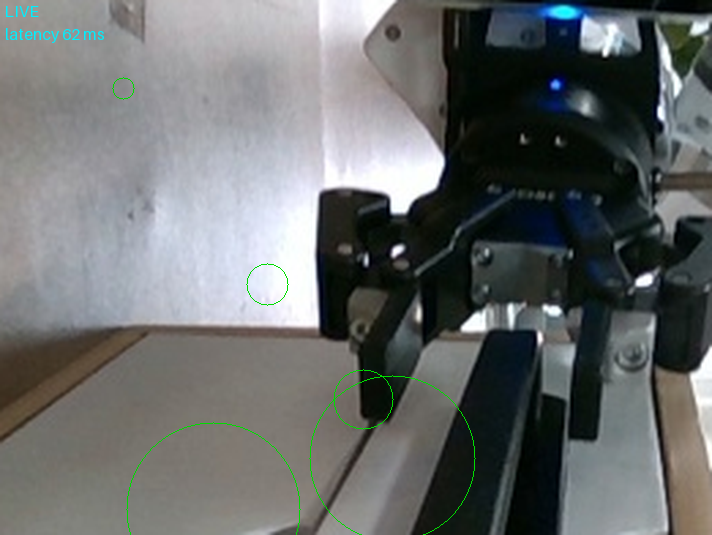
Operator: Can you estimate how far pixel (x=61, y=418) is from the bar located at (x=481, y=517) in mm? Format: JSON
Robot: {"estimate_mm": 183}
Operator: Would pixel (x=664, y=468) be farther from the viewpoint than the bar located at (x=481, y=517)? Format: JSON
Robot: {"estimate": true}
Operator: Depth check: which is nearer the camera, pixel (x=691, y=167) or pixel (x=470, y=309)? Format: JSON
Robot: {"estimate": "pixel (x=470, y=309)"}
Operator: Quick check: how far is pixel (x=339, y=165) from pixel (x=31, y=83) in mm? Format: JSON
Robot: {"estimate_mm": 396}
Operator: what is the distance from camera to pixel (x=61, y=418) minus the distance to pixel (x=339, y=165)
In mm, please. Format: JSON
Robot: {"estimate_mm": -406}
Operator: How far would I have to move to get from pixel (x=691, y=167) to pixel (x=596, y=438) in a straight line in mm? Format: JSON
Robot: {"estimate_mm": 208}
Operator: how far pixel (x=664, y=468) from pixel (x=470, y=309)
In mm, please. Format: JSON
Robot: {"estimate_mm": 80}
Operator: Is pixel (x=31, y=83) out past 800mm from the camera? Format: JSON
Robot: {"estimate": false}
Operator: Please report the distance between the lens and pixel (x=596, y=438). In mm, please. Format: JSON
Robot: {"estimate_mm": 275}
